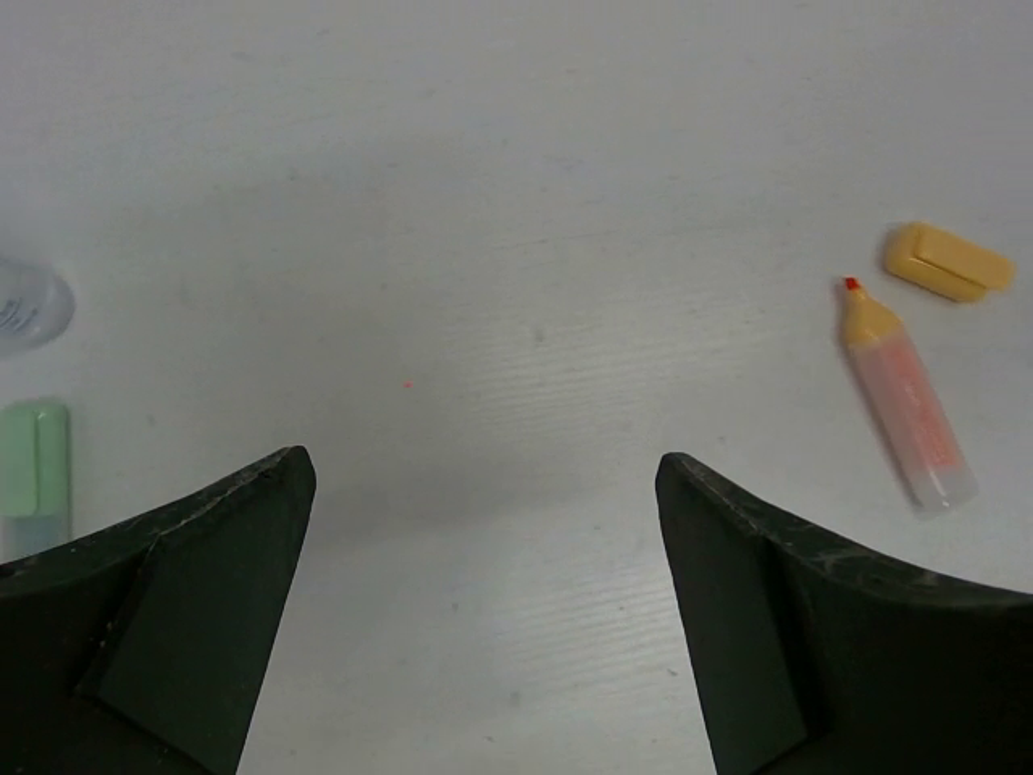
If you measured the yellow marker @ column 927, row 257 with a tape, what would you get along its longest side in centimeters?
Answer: 4.6 cm
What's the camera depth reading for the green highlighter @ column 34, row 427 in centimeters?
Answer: 25.1 cm
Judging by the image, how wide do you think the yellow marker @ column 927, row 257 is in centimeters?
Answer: 2.4 cm
